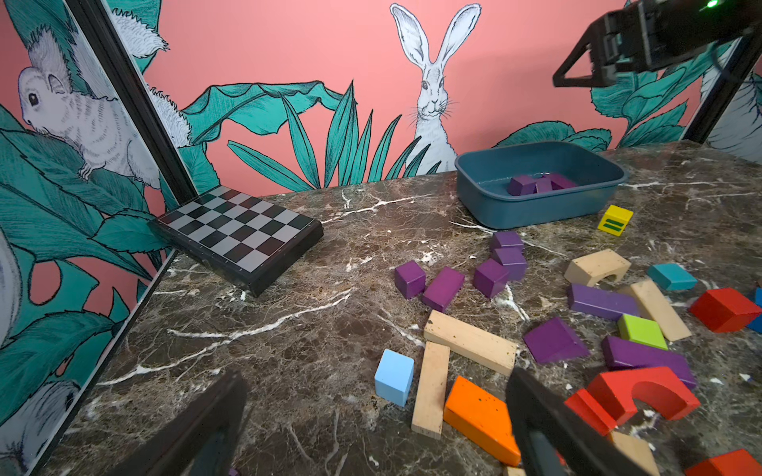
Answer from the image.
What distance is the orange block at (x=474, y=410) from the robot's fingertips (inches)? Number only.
6.6
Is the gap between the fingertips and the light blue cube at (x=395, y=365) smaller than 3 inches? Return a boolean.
False
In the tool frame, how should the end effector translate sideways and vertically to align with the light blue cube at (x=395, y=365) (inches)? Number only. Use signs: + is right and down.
[0.8, 4.9]
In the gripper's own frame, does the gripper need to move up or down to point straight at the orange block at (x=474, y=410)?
down
